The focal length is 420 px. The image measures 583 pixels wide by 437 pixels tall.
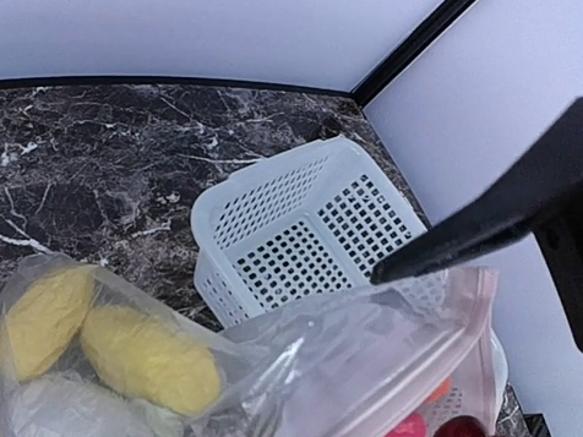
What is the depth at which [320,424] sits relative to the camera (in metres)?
0.084

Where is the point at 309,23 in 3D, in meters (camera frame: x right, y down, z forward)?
(0.030, -0.293, 0.588)

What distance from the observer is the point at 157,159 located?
0.437 m

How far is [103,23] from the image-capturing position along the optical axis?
409 millimetres

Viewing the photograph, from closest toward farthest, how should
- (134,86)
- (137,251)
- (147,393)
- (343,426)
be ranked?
(343,426)
(147,393)
(137,251)
(134,86)

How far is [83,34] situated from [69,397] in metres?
0.382

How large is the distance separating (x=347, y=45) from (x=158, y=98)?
0.360 m

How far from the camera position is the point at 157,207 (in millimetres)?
406

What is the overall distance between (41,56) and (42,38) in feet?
0.089

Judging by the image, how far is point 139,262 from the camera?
36.4 cm

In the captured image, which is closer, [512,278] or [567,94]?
[567,94]

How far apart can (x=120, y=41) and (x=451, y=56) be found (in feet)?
1.881

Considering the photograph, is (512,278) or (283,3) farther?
(512,278)

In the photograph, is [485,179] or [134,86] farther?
[485,179]

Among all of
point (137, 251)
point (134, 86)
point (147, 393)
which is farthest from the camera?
point (134, 86)

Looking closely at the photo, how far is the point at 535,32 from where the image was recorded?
58.9 centimetres

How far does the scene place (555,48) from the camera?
0.571 m

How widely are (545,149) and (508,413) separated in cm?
65.8

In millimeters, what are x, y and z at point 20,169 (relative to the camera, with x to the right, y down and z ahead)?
(-252, -50, 335)

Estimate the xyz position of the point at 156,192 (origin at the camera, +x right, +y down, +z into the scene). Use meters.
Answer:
(-0.138, -0.027, 0.415)

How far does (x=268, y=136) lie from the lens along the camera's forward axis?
56.8 cm

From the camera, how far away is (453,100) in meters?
0.724

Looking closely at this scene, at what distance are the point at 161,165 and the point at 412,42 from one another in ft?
1.814
